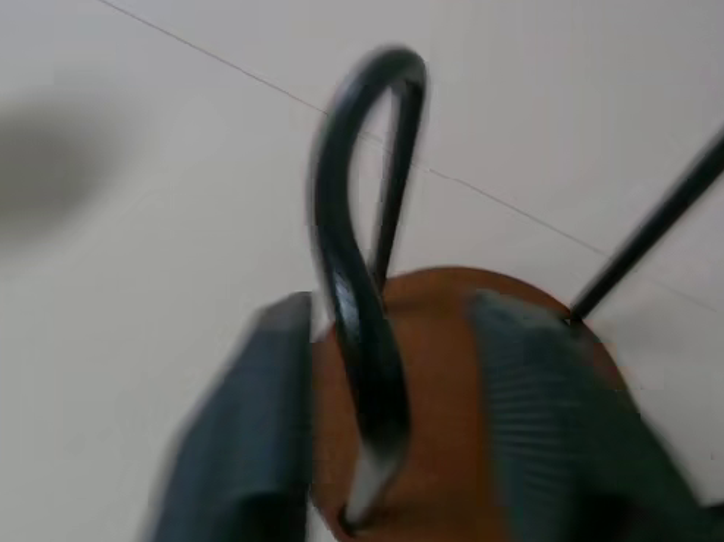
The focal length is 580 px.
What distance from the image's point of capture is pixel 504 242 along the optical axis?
230 mm

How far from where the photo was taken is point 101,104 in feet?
0.843

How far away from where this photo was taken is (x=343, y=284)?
0.237ft

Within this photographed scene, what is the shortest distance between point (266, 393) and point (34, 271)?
0.603ft

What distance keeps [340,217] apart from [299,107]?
0.201 m

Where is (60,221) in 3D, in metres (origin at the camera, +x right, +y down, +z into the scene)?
(-0.119, -0.019, 0.223)

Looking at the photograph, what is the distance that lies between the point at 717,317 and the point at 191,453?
0.210m

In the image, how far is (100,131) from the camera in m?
0.248

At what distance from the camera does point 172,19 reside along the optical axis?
28.9cm

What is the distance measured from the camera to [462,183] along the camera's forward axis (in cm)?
24.4

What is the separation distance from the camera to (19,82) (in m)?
0.259

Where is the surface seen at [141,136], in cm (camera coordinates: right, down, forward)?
(-9.7, -5.9, 24.8)

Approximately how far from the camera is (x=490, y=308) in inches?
3.50

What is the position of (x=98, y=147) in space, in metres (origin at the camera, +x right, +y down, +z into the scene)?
(-0.114, -0.054, 0.244)

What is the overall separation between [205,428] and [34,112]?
243mm

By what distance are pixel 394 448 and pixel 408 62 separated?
0.057m

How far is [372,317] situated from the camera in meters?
0.073

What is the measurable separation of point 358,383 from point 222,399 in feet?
0.057
